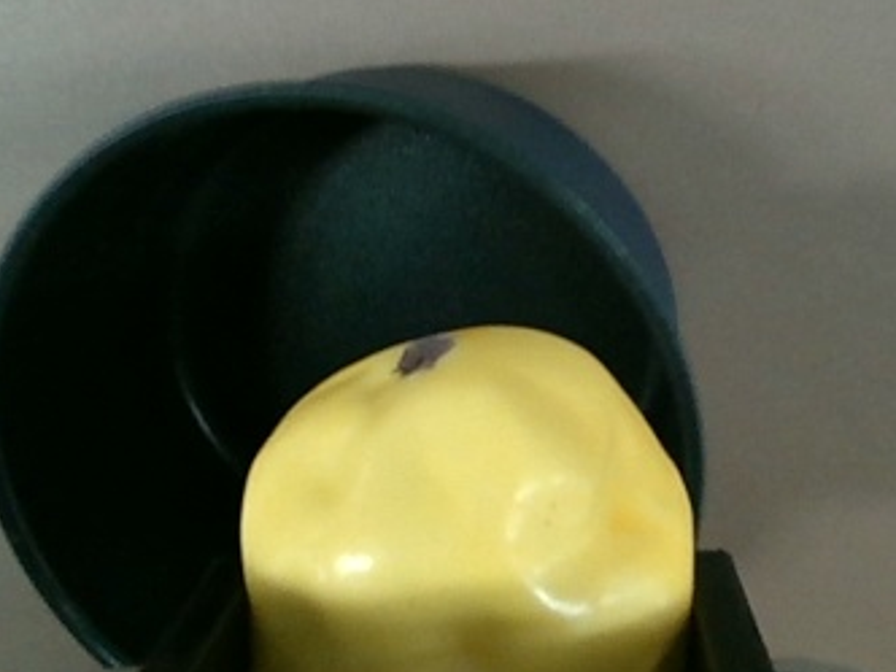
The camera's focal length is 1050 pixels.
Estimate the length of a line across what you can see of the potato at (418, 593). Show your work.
Physical span ≈ 6.1 cm
Edge pixels: (247, 596), (695, 590)
Span in the image = √((695 - 247)² + (596 - 590)²) = 448 px
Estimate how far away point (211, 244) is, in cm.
31.5
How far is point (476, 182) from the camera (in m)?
0.301
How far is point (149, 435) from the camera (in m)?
0.307
